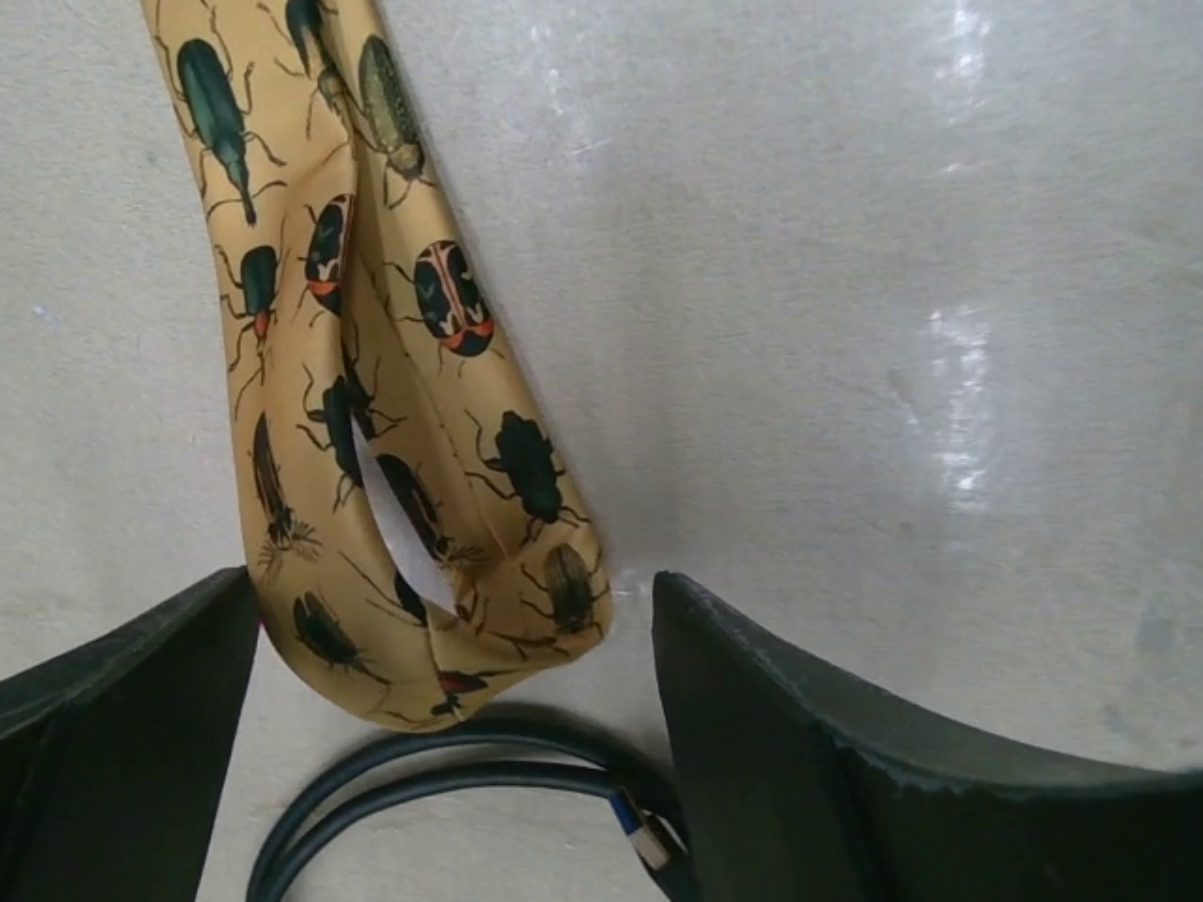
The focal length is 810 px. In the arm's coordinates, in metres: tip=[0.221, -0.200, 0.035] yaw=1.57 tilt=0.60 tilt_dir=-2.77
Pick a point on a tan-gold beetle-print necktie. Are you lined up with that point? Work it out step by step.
Tan-gold beetle-print necktie: pixel (369, 352)
Spot straight below the gripper: (453, 587)
Error right in the image ≈ -0.022 m
Error up in the image ≈ 0.040 m
Image right, in the arm's axes = (cos(yaw), sin(yaw)) = (cos(1.57), sin(1.57)) = (0.001, 1.000)
Image up, in the arm's axes = (-sin(yaw), cos(yaw)) = (-1.000, 0.001)
Move = error right * image right + error up * image up = -0.022 * (0.001, 1.000) + 0.040 * (-1.000, 0.001) = (-0.040, -0.022) m
Target = tip + move = (0.221, -0.200) + (-0.040, -0.022) = (0.181, -0.222) m
Distance to move = sqrt((-0.040)^2 + (-0.022)^2) = 0.046 m
Lined up (within 0.02 m)? 0.046 >= 0.02, so no
